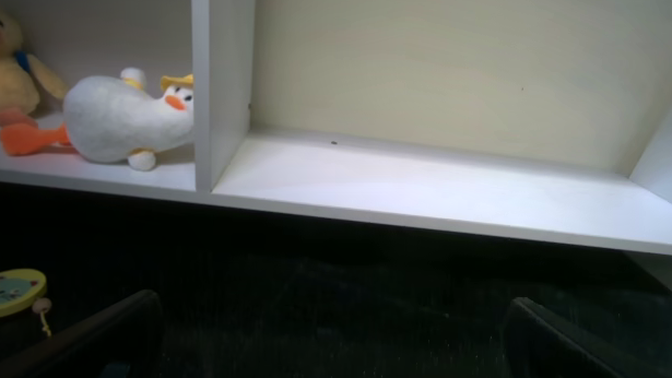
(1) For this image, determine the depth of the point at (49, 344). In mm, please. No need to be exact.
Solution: roughly 65 mm
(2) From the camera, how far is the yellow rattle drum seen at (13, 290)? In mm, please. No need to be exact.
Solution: roughly 281 mm
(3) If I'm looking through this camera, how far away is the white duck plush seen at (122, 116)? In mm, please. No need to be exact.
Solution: roughly 294 mm
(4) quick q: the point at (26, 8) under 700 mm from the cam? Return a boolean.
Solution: true
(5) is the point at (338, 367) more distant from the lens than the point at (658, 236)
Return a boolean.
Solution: false
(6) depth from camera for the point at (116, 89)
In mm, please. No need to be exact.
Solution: roughly 299 mm
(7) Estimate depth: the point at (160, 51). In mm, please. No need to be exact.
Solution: roughly 409 mm
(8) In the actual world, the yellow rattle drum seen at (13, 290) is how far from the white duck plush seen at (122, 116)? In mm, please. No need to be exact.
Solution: roughly 163 mm
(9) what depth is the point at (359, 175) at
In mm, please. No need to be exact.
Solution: roughly 368 mm
